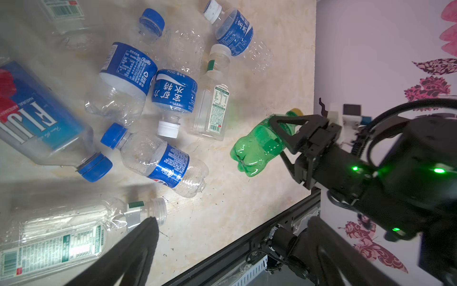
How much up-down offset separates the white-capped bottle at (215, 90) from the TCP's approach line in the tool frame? 31 mm up
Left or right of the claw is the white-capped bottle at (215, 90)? left
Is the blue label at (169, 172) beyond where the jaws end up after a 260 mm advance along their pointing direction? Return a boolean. false
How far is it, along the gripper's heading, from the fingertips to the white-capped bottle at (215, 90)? 211 mm
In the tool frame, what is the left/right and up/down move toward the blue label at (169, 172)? 88 mm to the left; 59 mm down
